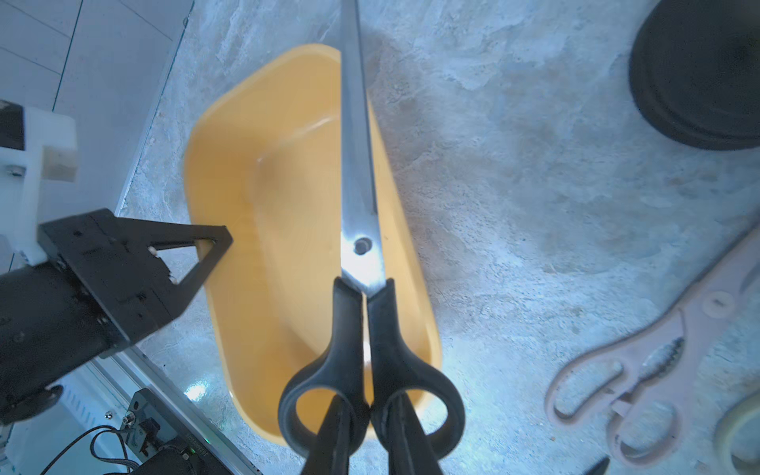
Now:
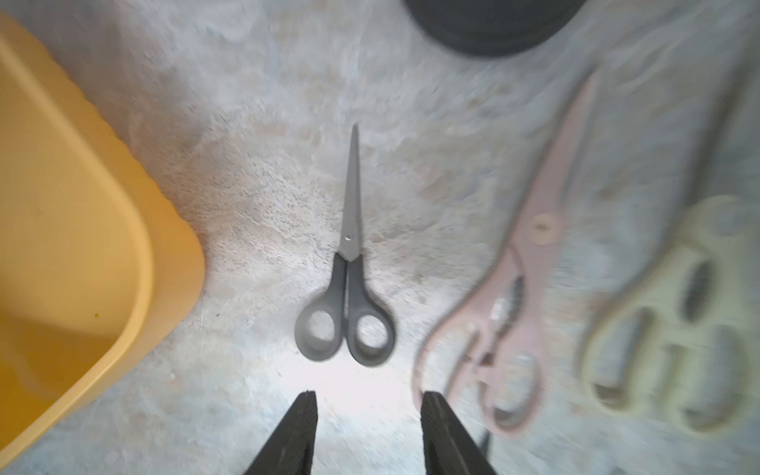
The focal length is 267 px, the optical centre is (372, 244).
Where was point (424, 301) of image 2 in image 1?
[577, 331]
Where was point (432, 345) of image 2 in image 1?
[575, 370]
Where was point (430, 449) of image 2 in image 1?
on the gripper
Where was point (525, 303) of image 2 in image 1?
[678, 361]
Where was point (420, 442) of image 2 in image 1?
[538, 444]
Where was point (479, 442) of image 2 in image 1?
[594, 462]
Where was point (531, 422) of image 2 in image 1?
[653, 463]
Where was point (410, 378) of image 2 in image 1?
[546, 389]
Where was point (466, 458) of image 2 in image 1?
on the gripper
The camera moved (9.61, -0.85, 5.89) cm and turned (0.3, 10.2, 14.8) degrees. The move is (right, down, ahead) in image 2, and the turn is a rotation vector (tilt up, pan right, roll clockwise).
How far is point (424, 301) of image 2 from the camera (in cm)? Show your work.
In image 1: (577, 331)
Lens distortion: small
Without the rotation = (577, 331) rotated by (-0.3, -10.2, -14.8) degrees = (524, 279)
Parallax in x = 524 − 424 = 100 px
Pixels from centre = 524 − 372 = 152 px
Depth = (focal length × move right − pixels from centre × move ahead) ÷ parallax = (267 × 9.61 − 152 × 5.89) ÷ 100 = (2565.87 − 895.28) ÷ 100 = 1670.59 ÷ 100 = 16.7 cm
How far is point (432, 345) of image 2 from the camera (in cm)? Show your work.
In image 1: (575, 370)
Lens distortion: small, but non-square pixels can throw off triangulation
Depth ≈ 16.8 cm
